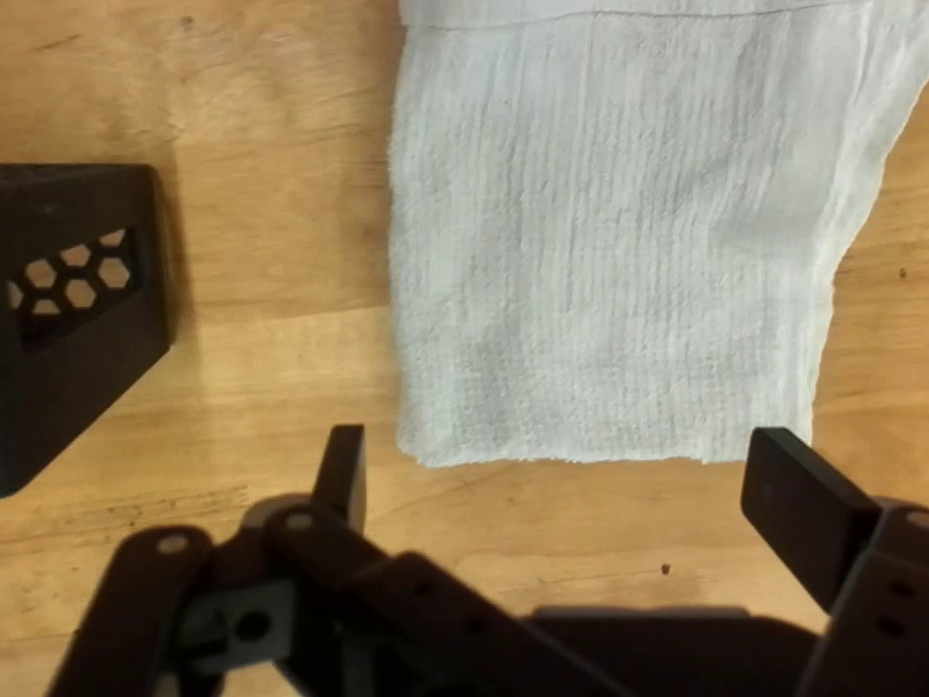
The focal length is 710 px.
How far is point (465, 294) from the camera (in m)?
0.29
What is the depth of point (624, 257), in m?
0.29
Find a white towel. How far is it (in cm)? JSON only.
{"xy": [642, 141], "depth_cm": 27.9}
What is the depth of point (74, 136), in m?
0.29
